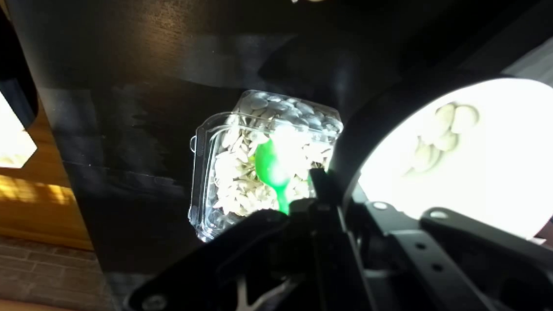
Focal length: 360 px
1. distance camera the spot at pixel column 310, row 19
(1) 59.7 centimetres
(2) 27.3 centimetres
(2) 27.3 centimetres
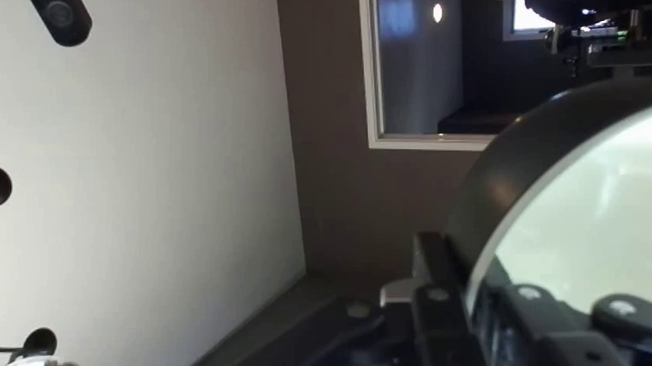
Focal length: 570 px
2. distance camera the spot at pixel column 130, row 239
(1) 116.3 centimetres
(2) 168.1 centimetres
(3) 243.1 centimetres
(3) 243.1 centimetres
